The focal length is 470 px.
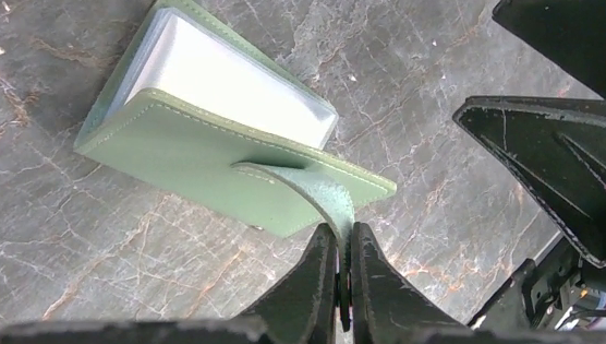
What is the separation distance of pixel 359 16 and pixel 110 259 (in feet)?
0.588

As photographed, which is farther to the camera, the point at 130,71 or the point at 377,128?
the point at 377,128

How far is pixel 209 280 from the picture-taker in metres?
0.241

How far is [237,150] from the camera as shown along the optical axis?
0.502ft

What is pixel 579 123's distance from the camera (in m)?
0.148

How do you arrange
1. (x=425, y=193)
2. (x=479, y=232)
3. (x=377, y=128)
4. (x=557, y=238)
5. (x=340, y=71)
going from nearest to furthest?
(x=340, y=71) → (x=377, y=128) → (x=425, y=193) → (x=479, y=232) → (x=557, y=238)

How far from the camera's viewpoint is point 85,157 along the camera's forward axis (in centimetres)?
20.3

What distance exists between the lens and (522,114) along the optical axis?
157mm

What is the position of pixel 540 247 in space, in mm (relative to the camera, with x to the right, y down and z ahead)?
(220, 70, 416)

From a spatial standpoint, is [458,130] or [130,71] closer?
[130,71]

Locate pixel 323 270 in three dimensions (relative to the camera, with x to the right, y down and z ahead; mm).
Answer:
(5, 21, 103)

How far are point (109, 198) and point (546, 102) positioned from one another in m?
0.179

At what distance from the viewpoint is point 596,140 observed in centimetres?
14.9

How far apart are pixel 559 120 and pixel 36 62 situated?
0.193m

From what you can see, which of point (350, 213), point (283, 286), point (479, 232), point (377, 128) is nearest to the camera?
point (283, 286)

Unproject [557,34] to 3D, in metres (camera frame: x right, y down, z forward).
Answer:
(0.123, -0.067, 0.216)

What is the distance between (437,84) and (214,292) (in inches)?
7.58

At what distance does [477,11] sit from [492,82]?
53mm

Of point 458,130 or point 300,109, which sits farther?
point 458,130

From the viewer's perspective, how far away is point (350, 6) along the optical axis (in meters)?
0.263

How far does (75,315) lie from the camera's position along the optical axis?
21.0cm

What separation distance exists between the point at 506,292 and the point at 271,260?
0.241 metres

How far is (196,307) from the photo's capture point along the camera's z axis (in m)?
0.239
